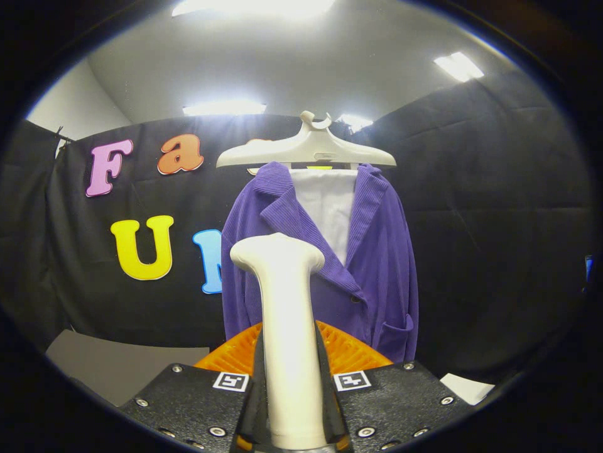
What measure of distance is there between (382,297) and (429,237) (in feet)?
1.779

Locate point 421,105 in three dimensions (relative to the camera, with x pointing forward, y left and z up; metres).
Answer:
(0.655, -0.556, 0.637)

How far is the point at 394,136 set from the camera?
86.9 cm

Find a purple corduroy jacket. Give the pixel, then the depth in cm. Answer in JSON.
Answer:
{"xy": [386, 264], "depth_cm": 35.4}

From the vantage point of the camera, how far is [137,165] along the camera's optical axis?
27.29 inches

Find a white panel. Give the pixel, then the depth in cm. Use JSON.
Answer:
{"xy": [330, 207], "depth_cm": 35.8}

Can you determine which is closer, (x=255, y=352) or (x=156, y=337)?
(x=255, y=352)

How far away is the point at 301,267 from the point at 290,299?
0.108 feet

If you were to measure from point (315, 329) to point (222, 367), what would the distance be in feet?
0.208

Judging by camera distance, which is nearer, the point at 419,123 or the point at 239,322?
the point at 239,322

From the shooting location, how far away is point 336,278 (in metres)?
0.303

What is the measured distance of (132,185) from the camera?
681mm

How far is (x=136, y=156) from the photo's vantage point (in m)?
0.690

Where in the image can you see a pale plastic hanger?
(306, 150)

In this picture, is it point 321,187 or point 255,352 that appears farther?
point 321,187

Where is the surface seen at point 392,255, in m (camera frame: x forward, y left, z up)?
(0.366, -0.175, -0.061)

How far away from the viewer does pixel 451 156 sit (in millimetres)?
592

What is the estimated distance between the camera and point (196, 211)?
31.68 inches

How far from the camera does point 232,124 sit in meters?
0.914

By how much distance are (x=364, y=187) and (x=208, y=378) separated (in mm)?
373

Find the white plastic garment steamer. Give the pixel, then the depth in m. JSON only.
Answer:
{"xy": [286, 327], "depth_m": 0.105}
